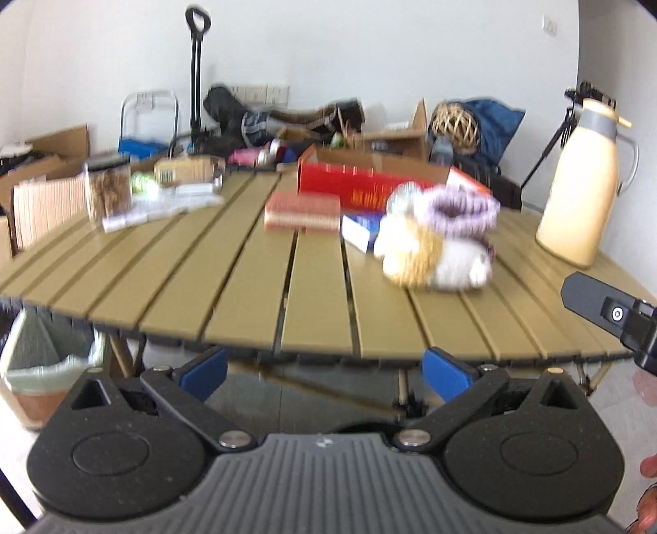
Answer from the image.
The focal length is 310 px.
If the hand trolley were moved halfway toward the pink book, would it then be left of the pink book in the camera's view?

Yes.

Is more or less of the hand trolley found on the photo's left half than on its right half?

More.

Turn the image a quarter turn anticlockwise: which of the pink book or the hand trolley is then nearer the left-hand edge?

The hand trolley.

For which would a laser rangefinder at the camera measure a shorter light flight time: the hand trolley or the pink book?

The pink book.

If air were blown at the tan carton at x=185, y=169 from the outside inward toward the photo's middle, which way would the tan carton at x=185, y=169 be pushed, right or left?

Right.

